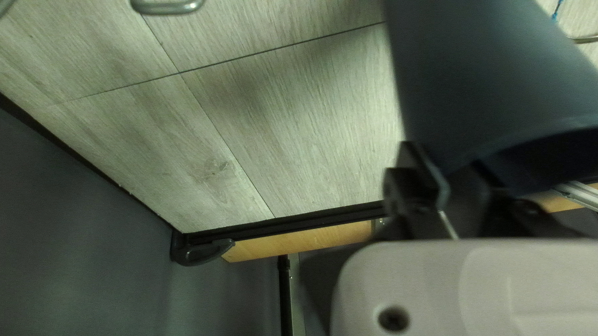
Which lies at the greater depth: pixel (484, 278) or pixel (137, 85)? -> pixel (137, 85)
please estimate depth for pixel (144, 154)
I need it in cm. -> 36.7
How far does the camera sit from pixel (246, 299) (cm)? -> 68.6
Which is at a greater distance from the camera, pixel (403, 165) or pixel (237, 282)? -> pixel (237, 282)
